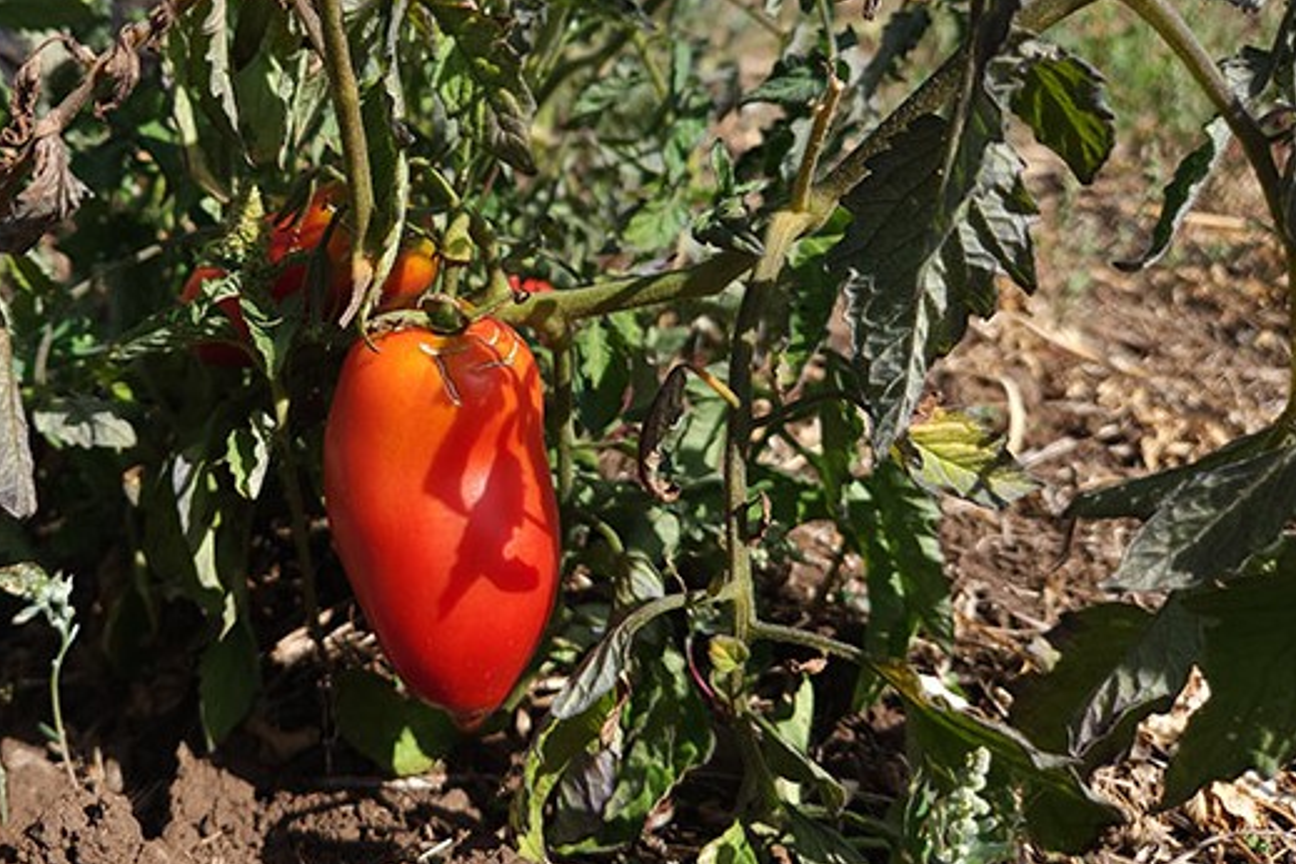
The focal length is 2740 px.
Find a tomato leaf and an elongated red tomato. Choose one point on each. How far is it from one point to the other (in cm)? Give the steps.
Tomato leaf: at (930, 253), depth ≈ 58.9 cm
Elongated red tomato: at (448, 505), depth ≈ 67.9 cm
Offset across the image ≈ 11.8 cm
Depth offset = 67.9 − 58.9 = 9.0 cm
Total distance = √(offset across the image² + depth offset²) = √(11.8² + 9.0²) = 14.8 cm
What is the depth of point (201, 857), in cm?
74.2
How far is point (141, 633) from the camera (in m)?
0.831
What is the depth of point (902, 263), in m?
0.593
